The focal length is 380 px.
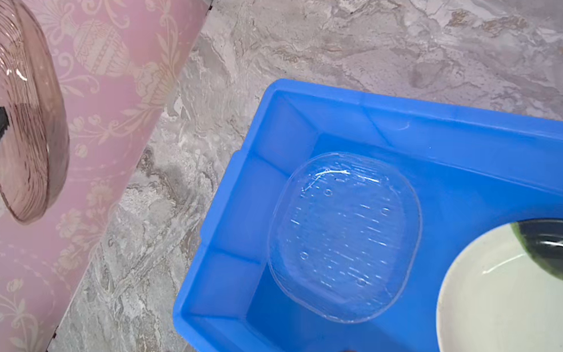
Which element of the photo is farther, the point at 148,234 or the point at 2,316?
the point at 2,316

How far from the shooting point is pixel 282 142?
1.330 ft

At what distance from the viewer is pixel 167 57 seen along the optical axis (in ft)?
2.33

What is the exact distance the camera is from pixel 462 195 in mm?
348

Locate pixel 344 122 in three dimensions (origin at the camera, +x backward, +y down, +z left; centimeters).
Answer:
(-37.6, -4.9, -5.9)

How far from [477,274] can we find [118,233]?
0.51 meters

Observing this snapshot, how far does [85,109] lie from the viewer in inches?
24.55

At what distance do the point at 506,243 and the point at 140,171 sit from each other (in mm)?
518

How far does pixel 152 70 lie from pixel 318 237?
1.545ft

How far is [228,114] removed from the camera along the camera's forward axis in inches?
21.75

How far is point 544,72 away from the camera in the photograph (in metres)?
0.35

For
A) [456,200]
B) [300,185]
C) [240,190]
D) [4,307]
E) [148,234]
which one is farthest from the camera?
[4,307]

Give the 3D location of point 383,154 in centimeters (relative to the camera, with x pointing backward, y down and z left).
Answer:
(-39.8, -2.2, -10.2)

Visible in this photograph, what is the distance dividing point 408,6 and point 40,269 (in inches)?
26.89

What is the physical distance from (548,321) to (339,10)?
379 mm

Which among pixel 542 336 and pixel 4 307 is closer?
pixel 542 336

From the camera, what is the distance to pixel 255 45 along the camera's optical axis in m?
0.57

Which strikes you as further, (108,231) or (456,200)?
(108,231)

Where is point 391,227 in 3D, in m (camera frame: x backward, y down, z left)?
(-0.371, 0.043, -0.101)

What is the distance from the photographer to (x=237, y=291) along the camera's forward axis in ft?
1.35

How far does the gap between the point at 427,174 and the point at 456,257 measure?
0.263 ft

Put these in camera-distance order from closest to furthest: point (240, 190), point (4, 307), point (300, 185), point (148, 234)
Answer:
point (240, 190)
point (300, 185)
point (148, 234)
point (4, 307)

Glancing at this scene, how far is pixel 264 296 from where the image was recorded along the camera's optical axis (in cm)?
42.4
